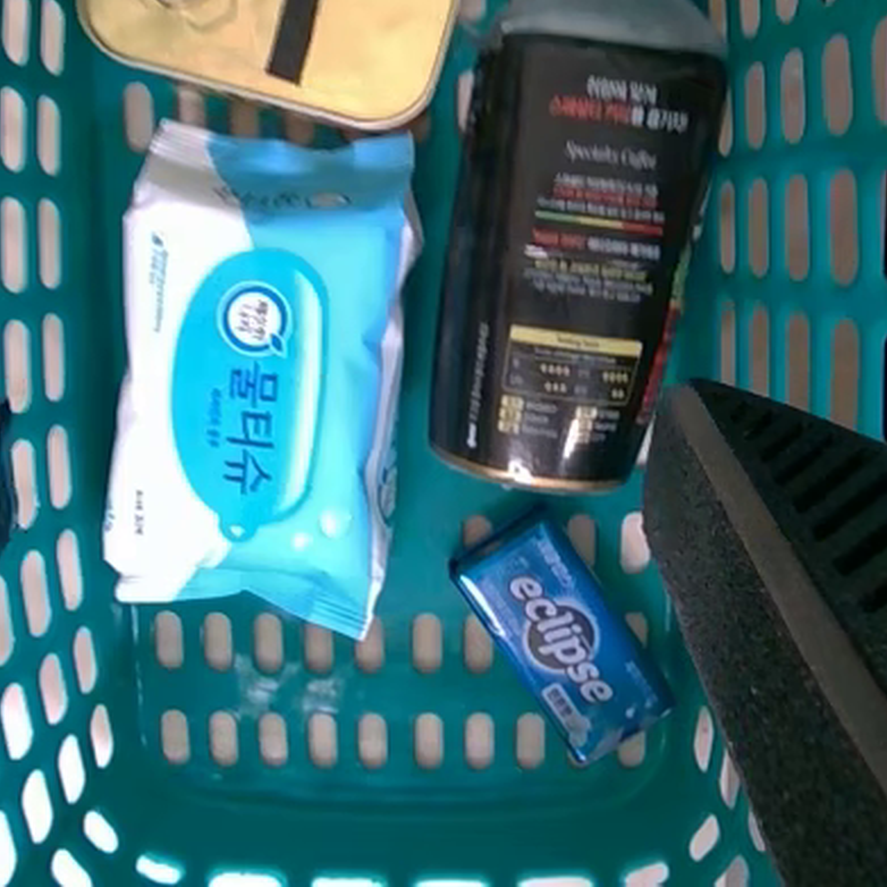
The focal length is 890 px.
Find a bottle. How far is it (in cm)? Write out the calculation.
Pixel: (579, 232)
Endpoints: (463, 150), (703, 198)
Apparent size = √((703 − 463)² + (198 − 150)²) = 245 px
True size ≈ 6.3 cm
Depth = focal length × true size ÷ apparent size = 890 × 6.3 ÷ 245 = 22.9 cm
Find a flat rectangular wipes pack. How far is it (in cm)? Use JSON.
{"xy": [262, 395], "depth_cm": 24.8}
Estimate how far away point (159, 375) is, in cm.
25.1
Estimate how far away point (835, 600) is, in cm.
7.7
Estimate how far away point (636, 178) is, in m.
0.221
